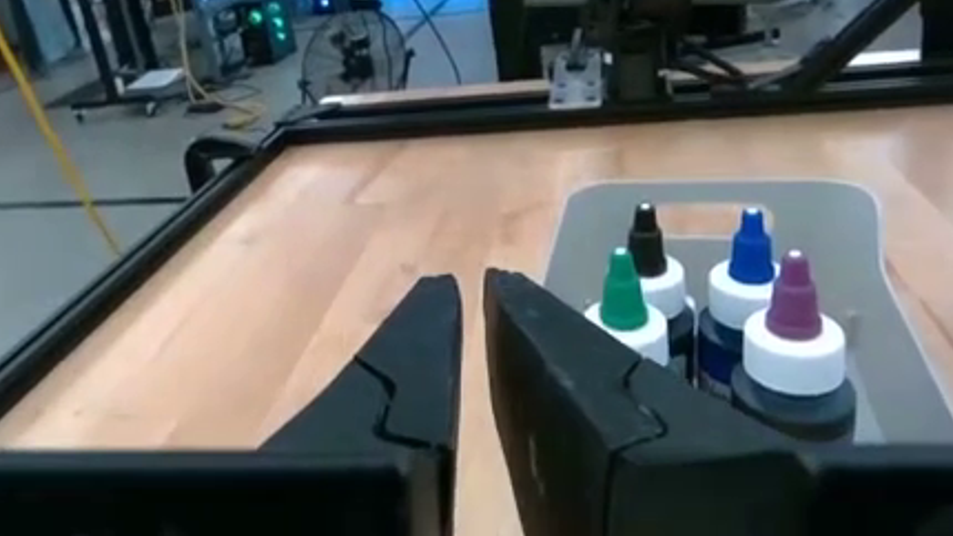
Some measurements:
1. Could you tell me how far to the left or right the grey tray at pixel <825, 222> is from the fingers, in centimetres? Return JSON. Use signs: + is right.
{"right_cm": 19.2}
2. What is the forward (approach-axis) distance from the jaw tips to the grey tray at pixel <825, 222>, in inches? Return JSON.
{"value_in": 8.3}
